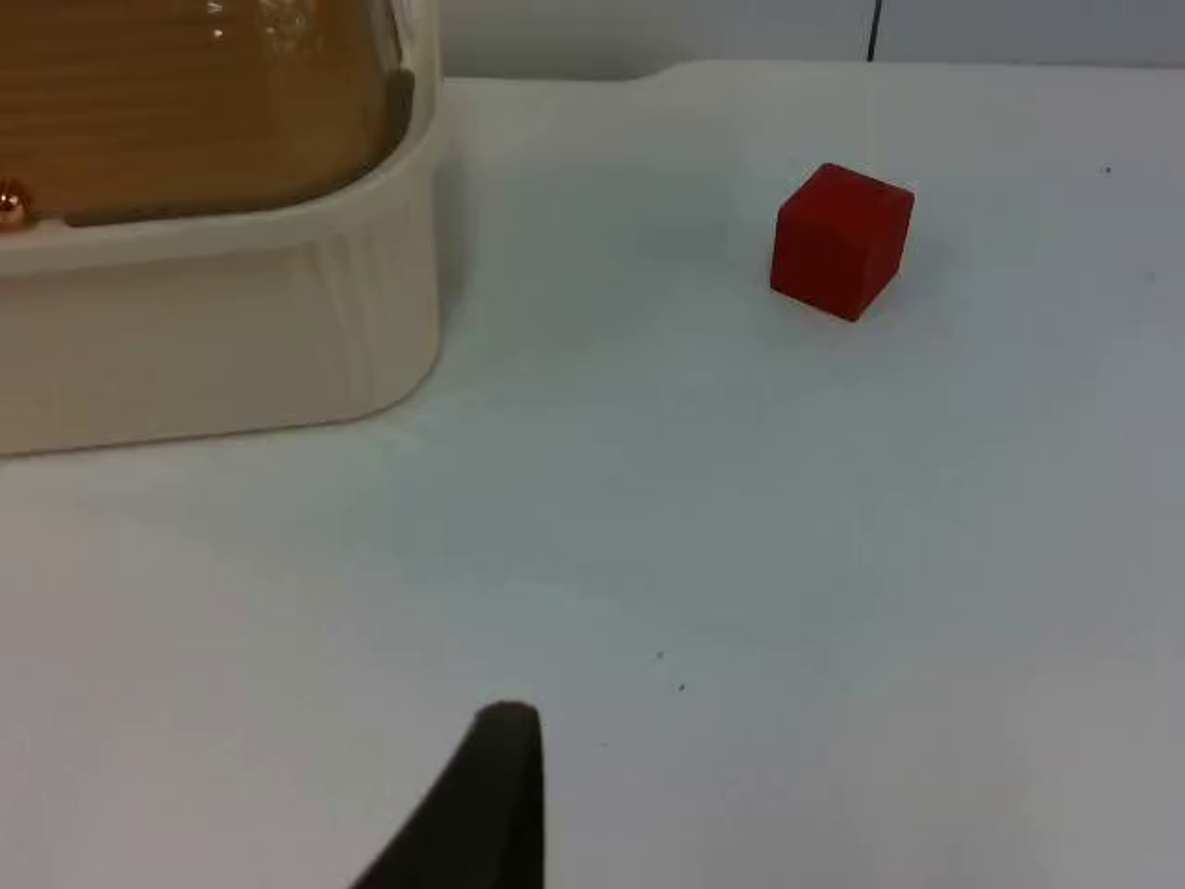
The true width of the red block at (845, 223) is 3 inches.
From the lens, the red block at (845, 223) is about 21 inches away.
